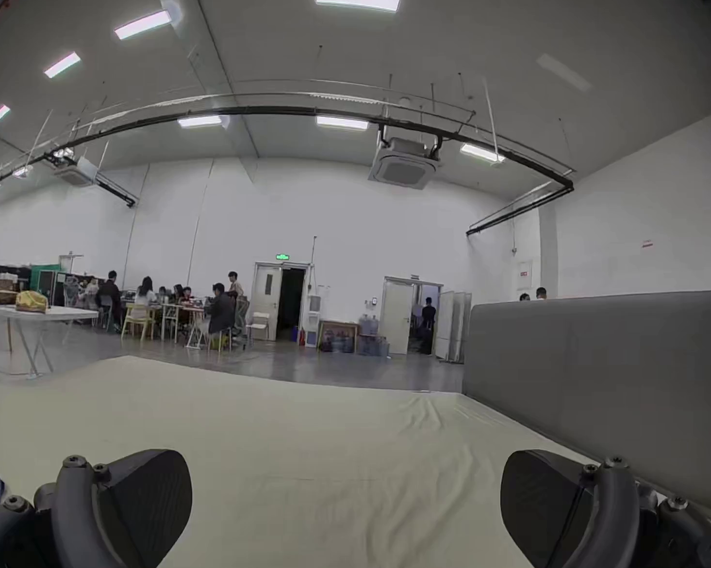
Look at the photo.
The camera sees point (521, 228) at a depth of 7.75 m.
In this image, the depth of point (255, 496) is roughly 0.39 m.
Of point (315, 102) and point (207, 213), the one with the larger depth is point (207, 213).
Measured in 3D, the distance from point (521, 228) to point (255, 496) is 9.44 m.
